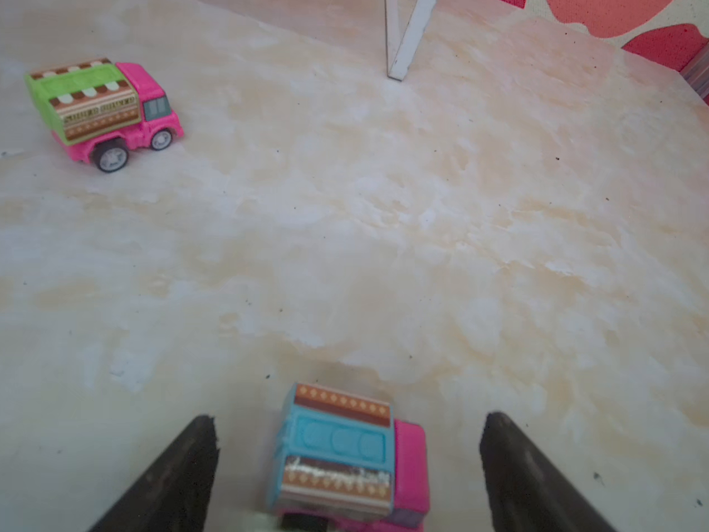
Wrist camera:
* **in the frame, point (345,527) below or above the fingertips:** below
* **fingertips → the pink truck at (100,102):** 13.6 cm
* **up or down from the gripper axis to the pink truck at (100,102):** up
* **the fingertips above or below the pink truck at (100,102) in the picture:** below
